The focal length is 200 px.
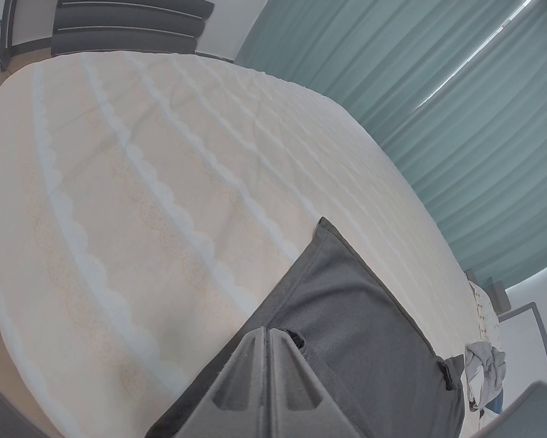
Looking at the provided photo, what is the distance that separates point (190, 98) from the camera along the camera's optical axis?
10.35 inches

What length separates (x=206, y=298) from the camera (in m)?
0.132

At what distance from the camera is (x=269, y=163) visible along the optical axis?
27.5 cm

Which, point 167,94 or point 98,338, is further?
point 167,94

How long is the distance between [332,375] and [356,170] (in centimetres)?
46.8

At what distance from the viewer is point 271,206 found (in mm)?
226

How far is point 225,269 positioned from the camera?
15.4cm

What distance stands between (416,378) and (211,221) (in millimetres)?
361

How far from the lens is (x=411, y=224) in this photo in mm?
568

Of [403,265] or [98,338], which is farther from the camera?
[403,265]

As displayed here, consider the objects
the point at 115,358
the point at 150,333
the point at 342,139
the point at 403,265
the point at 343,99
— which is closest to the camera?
the point at 115,358

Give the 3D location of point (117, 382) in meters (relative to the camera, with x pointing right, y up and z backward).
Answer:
(-0.087, -0.090, -0.068)

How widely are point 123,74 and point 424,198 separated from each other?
1684 millimetres

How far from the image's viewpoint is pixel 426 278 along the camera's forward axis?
1.382 ft

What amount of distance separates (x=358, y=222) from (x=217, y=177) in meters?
0.253

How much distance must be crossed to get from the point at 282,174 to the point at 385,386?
0.305m

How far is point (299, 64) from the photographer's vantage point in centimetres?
142.2

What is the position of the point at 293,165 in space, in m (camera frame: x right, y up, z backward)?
(0.031, 0.085, -0.309)

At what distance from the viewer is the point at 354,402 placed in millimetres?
132

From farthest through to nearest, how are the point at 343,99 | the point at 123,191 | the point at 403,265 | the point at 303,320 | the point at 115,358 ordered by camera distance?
the point at 343,99
the point at 403,265
the point at 303,320
the point at 123,191
the point at 115,358

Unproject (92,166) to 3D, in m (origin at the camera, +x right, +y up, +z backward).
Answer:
(-0.153, 0.048, -0.127)

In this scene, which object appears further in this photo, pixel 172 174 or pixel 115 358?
pixel 172 174

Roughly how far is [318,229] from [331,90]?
61.91 inches
